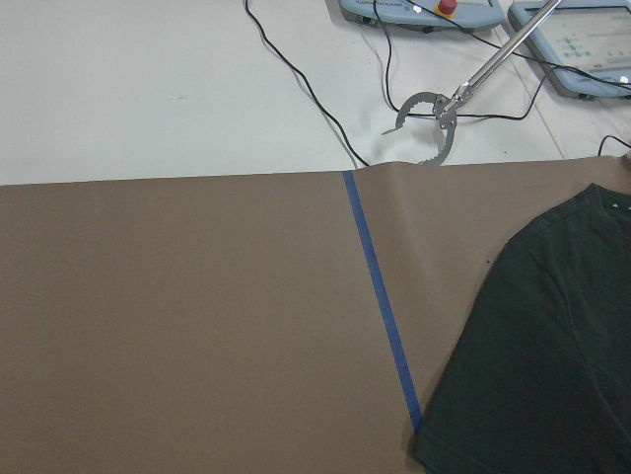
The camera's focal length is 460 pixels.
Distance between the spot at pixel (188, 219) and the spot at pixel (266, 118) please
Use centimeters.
26.5 centimeters
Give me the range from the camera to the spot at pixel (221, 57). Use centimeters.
65.3 centimeters
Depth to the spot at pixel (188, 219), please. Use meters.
0.403 meters
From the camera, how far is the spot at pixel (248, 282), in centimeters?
38.7 centimeters
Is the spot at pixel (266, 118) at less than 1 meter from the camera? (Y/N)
Y
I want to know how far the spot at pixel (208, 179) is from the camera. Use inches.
16.8 inches
